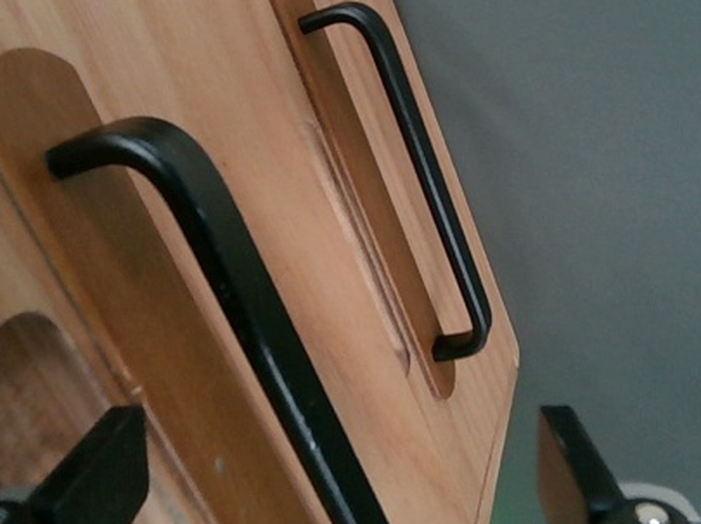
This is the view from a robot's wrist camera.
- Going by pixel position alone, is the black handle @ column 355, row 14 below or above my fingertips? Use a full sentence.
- In the image, the black handle @ column 355, row 14 is above the fingertips.
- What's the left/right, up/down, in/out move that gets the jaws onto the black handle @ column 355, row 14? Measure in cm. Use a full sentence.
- For the jaws to reach the black handle @ column 355, row 14, they need to travel 0.1 cm to the right, 10.7 cm up and 11.9 cm forward.
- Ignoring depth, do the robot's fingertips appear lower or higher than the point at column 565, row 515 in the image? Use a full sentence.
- The robot's fingertips are higher in the image.
